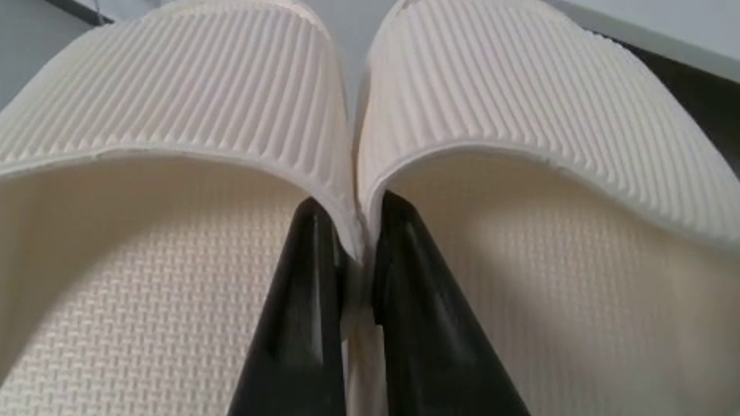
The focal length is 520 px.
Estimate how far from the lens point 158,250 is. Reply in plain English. About 23.3 cm.
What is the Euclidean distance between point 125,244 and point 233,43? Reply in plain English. I get 10.5 cm.
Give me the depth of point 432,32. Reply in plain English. That's 20.4 cm.
